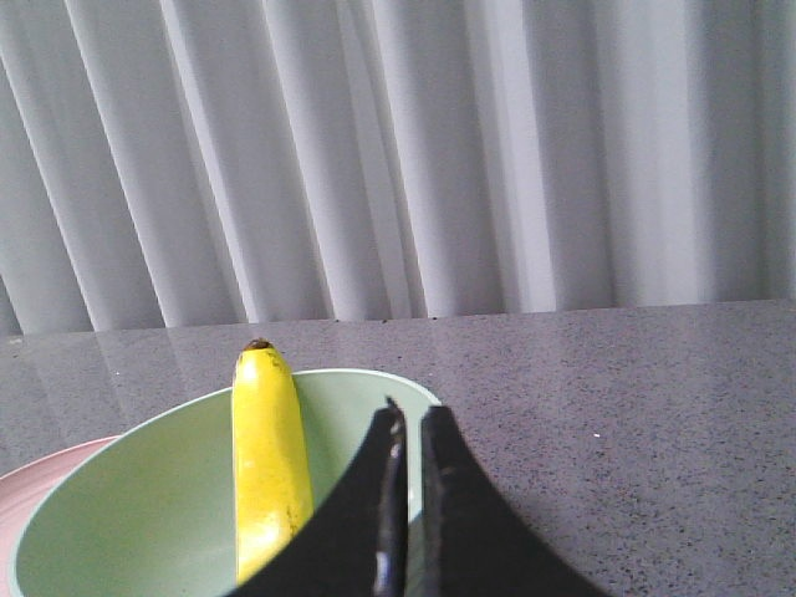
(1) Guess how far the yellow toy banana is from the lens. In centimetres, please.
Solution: About 32.2 cm.
